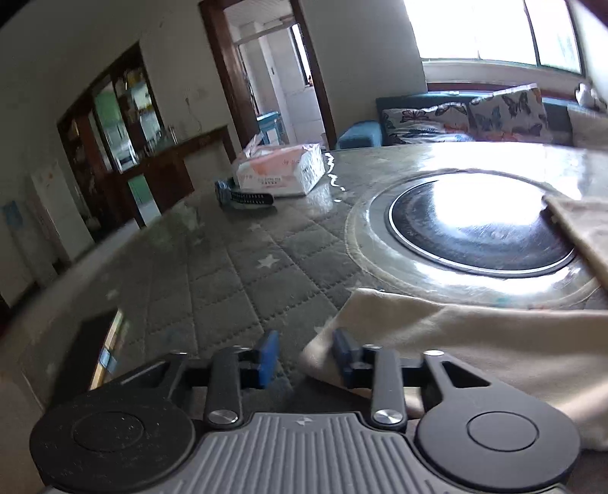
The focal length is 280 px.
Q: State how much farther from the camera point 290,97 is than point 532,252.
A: ~12.1 ft
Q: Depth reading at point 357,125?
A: ~5.3 ft
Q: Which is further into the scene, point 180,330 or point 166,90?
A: Point 166,90
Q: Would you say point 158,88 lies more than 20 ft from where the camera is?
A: No
